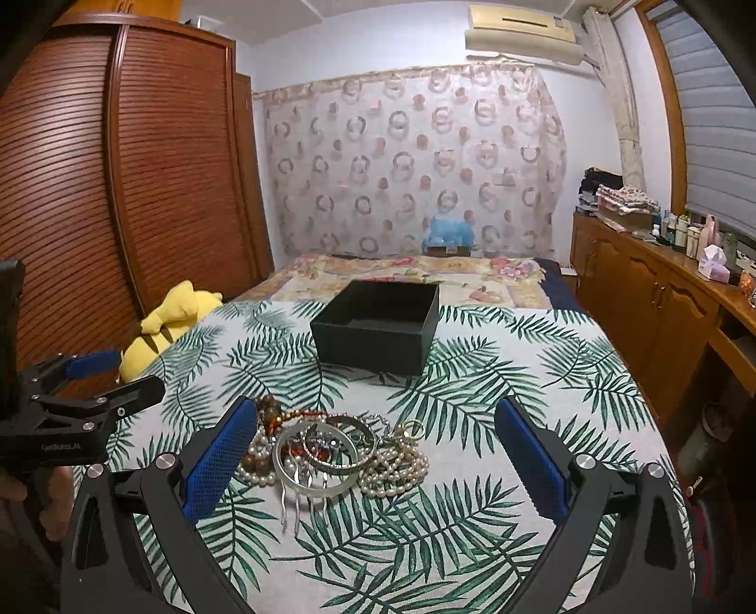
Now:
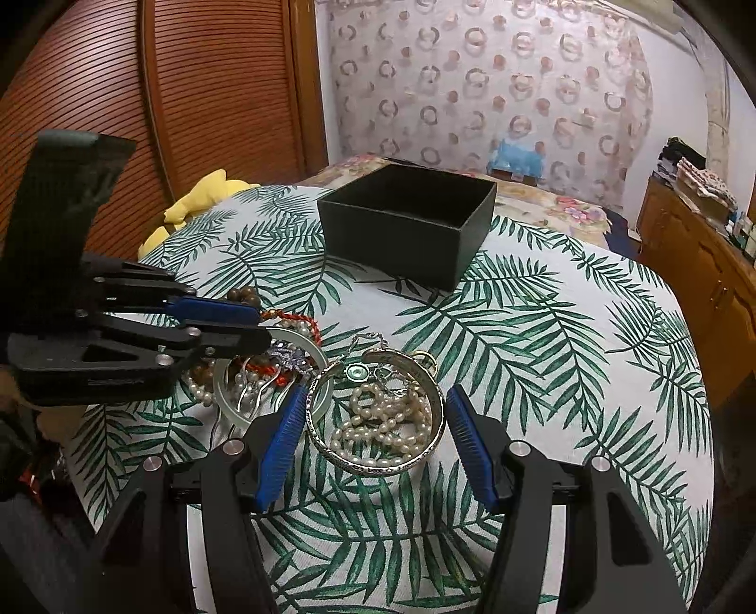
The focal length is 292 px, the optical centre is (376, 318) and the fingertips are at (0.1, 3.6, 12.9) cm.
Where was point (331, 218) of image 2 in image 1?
[320, 336]
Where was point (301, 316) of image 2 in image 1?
[317, 412]
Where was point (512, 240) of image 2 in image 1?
[457, 324]
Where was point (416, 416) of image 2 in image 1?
[407, 457]
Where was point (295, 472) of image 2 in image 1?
[350, 513]
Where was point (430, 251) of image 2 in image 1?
[401, 351]
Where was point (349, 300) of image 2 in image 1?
[349, 395]
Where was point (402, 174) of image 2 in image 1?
[362, 287]
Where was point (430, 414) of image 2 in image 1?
[417, 453]
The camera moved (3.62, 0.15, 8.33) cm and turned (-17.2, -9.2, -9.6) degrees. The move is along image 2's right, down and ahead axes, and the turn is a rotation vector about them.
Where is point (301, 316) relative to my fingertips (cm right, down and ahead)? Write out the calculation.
Same point in image 1: (317, 412)
Lens distortion: small
Without the rotation = (317, 412) rotated by (17.2, 9.2, 9.6) degrees = (360, 314)
Parallax in x = 360 - 301 = 59 px
Pixels from centre = 360 - 376 = -16 px
Depth = (focal length * move right - pixels from centre * move ahead) / parallax = (292 * 3.62 - (-16) * 8.33) / 59 = (1057.04 - (-133.28)) / 59 = 1190.32 / 59 = 20.2 cm
Right of the camera = (x - centre x) * depth / focal length = (301 - 376) * 20.2 / 292 = -5.2 cm
Down from the camera = (y - centre y) * depth / focal length = (316 - 318) * 20.2 / 292 = -0.1 cm
From the fingertips = (right, down, depth) - fingertips = (-5.2, -0.1, 20.2) - (0.1, 3.6, 12.9) = (-5.3, -3.7, 7.3) cm
Between the fingers? no
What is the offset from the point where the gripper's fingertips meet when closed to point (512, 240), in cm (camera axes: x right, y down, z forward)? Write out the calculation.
Same point in image 1: (457, 324)
Lens distortion: too large to triangulate
Depth by eye ≈ 28.0 cm
Right of the camera ≈ 14.5 cm
Down from the camera ≈ -8.4 cm
From the fingertips = (right, down, depth) - fingertips = (14.5, -8.4, 28.0) - (0.1, 3.6, 12.9) = (14.4, -12.0, 15.1) cm
Between the fingers? no
